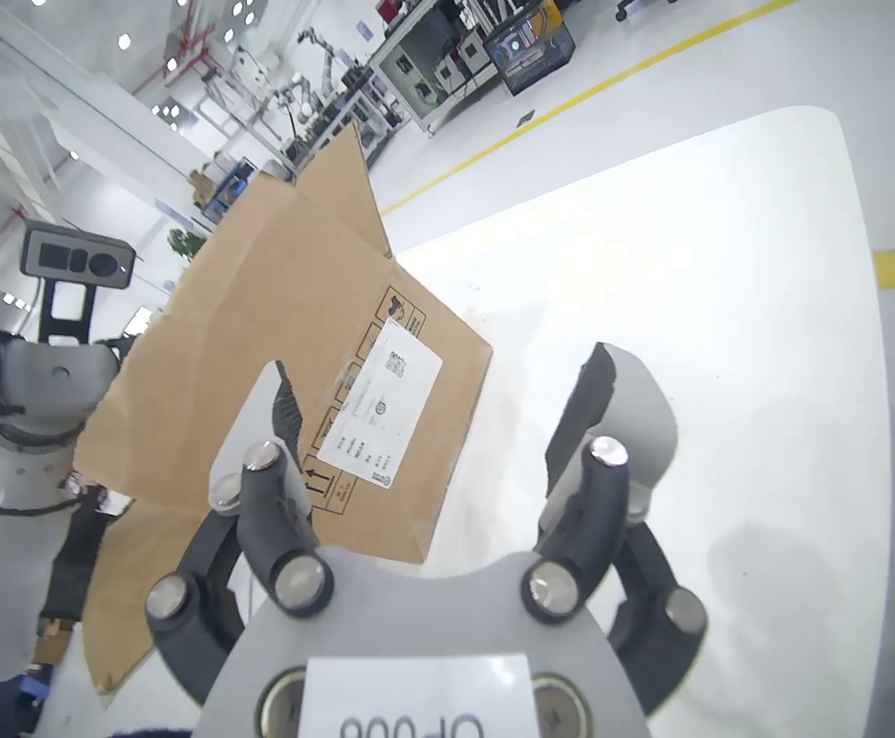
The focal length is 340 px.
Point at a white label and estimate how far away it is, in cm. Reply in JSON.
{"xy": [371, 431], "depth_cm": 28.2}
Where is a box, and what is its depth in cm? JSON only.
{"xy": [296, 277], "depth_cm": 24.5}
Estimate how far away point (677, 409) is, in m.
0.227
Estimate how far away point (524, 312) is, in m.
0.383
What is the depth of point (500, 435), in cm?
32.3
